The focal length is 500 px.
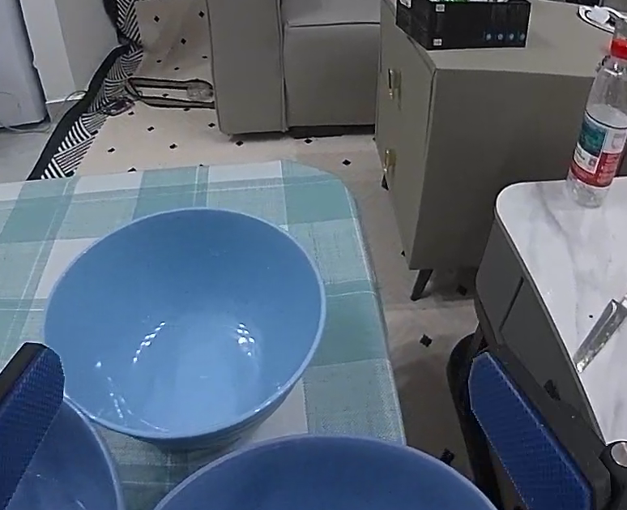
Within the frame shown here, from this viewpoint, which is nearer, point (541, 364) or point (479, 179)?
point (541, 364)

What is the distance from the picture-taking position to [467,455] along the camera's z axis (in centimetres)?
72.7

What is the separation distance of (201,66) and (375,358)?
1.71 metres

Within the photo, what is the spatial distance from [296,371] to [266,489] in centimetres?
6.1

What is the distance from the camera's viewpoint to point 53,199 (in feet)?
1.58

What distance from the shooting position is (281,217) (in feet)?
1.51

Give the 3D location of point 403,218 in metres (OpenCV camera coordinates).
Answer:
(0.164, -0.064, 0.890)

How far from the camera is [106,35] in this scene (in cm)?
168.1

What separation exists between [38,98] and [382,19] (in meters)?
1.21

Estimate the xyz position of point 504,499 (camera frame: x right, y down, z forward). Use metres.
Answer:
(0.298, 0.376, 0.657)

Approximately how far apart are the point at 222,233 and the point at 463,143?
1.519 ft

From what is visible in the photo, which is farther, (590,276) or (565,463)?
(590,276)

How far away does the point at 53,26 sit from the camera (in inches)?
50.84

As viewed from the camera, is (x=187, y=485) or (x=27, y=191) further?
(x=27, y=191)

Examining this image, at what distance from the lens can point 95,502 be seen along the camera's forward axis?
0.737 ft

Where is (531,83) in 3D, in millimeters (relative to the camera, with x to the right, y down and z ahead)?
(305, -227, 610)

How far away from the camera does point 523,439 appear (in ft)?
0.29

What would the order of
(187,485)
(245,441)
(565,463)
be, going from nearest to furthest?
(565,463) < (187,485) < (245,441)

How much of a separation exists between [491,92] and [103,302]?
0.55m

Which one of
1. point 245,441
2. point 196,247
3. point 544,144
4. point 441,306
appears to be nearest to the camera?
point 245,441

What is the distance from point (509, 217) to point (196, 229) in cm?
41.4

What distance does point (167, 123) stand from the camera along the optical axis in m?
1.47

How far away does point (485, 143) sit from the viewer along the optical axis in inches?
26.58
